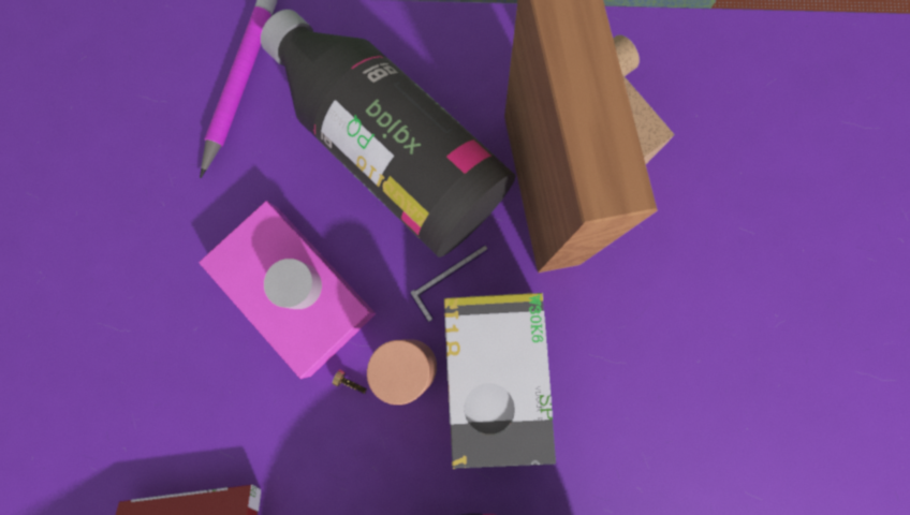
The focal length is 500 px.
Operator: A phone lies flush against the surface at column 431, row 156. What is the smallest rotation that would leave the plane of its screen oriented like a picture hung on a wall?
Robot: Roughly 87 degrees
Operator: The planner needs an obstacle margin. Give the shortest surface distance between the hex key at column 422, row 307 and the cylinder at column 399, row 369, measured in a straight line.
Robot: Roughly 12 mm
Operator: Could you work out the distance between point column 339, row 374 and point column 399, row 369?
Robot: Roughly 58 mm
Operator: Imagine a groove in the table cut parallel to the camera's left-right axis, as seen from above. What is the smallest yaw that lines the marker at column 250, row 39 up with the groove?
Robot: Roughly 74 degrees
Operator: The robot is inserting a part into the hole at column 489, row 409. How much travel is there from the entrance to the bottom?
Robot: Roughly 4 mm
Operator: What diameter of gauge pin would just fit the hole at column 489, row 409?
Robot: Roughly 27 mm
